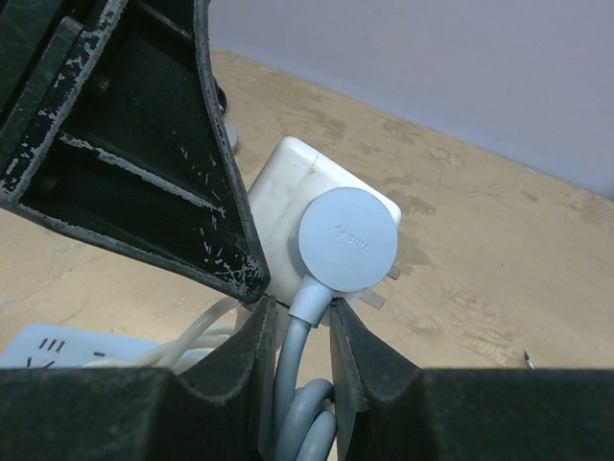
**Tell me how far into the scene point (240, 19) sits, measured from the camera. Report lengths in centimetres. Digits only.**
71.3

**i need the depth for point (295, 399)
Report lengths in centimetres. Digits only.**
11.0

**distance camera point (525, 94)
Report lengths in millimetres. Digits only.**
570

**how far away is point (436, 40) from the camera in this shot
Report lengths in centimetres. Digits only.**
58.6

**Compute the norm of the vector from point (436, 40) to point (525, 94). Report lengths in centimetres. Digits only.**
14.3

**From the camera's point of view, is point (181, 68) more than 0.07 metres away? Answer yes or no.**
Yes.

